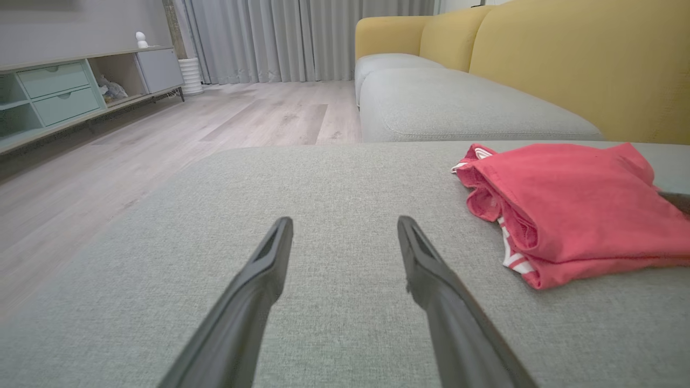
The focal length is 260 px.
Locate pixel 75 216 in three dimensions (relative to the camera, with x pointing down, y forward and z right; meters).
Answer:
(0.039, 0.945, -1.014)

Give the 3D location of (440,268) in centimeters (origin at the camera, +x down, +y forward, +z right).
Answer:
(1.9, 7.9, 2.9)

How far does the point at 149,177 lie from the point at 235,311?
4.699 ft

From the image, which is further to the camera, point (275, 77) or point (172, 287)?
point (275, 77)

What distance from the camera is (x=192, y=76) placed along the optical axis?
2768mm

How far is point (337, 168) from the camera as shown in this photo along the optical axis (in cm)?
34.4

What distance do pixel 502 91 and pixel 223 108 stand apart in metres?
2.215

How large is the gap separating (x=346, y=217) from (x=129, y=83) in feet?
8.956

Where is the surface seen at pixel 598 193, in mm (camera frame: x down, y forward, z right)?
(-10, 211, 212)

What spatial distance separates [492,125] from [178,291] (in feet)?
2.172

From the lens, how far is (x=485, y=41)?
1271 mm

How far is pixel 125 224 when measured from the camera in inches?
11.05

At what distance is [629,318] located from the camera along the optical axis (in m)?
0.159

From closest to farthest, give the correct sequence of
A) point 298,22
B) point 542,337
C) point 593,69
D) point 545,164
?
point 542,337
point 545,164
point 593,69
point 298,22

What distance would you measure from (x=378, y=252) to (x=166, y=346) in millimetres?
157

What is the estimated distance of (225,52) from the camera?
332.5 cm

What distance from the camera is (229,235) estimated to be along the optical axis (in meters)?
0.241

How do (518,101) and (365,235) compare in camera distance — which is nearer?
(365,235)

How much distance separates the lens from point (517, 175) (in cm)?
22.3

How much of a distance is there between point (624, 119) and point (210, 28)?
13.195ft

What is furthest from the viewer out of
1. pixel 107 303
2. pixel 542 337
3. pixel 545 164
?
pixel 545 164

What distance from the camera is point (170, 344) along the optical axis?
0.526 feet

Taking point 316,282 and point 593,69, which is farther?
point 593,69
